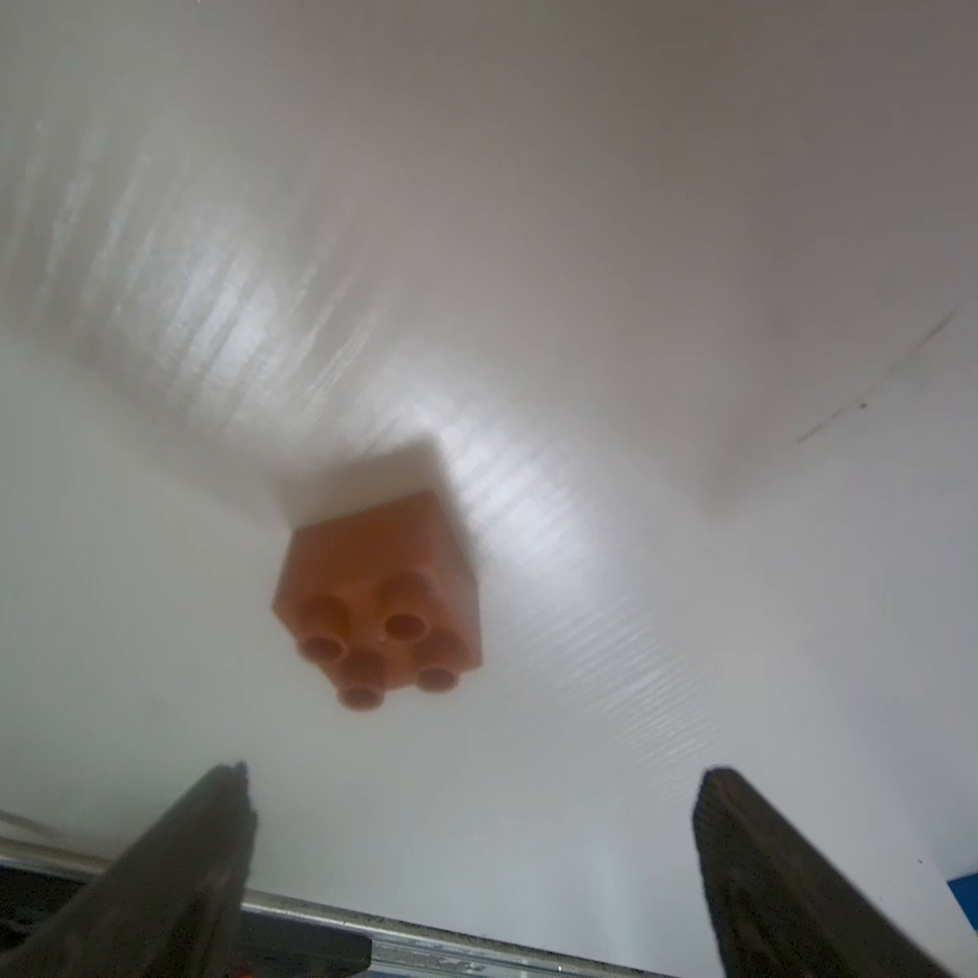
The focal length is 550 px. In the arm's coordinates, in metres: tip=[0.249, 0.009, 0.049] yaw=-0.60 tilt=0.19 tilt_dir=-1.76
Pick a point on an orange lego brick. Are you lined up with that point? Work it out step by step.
Orange lego brick: pixel (376, 592)
Going straight down, the gripper lands at: (466, 687)
Error right in the image ≈ -0.016 m
Error up in the image ≈ 0.023 m
Image right, in the arm's axes = (cos(yaw), sin(yaw)) = (cos(-0.60), sin(-0.60)) = (0.825, -0.565)
Image up, in the arm's axes = (-sin(yaw), cos(yaw)) = (0.565, 0.825)
Move = error right * image right + error up * image up = -0.016 * (0.825, -0.565) + 0.023 * (0.565, 0.825) = (0.000, 0.028) m
New position = tip + move = (0.249, 0.009) + (0.000, 0.028) = (0.249, 0.037) m
Distance to move = sqrt(0.000^2 + 0.028^2) = 0.028 m
Lined up (within 0.02 m)? 0.028 >= 0.02, so no
